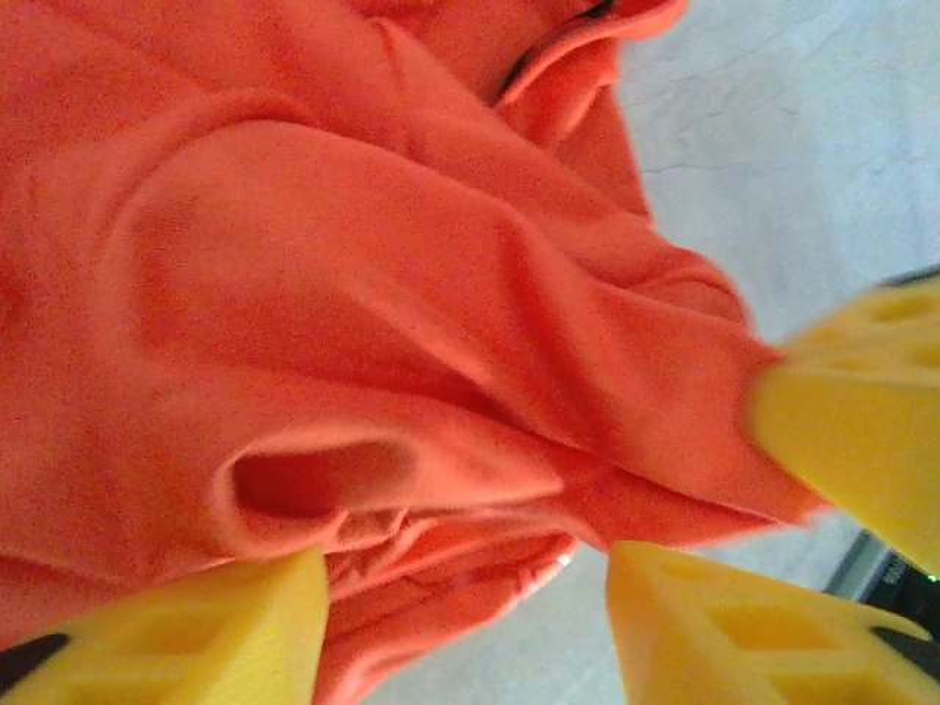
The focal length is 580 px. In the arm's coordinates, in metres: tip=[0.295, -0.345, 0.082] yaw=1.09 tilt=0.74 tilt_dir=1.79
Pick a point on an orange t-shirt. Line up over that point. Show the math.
Orange t-shirt: at (344, 293)
Spot straight below the gripper: (388, 531)
Offset right in the picture ≈ -0.014 m
Offset up in the picture ≈ 0.046 m
Picture right, in the arm's axes = (cos(yaw), sin(yaw)) = (cos(1.09), sin(1.09)) = (0.462, 0.887)
Picture up, in the arm's axes = (-sin(yaw), cos(yaw)) = (-0.887, 0.462)
Move = offset right · picture right + offset up · picture up = -0.014 · (0.462, 0.887) + 0.046 · (-0.887, 0.462) = (-0.047, 0.009) m
Goal = tip + move = (0.295, -0.345) + (-0.047, 0.009) = (0.248, -0.336) m
Length of the move = √((-0.047)² + 0.009²) = 0.048 m
Lined up to begin with (within 0.02 m)? 0.048 ≥ 0.02, so no
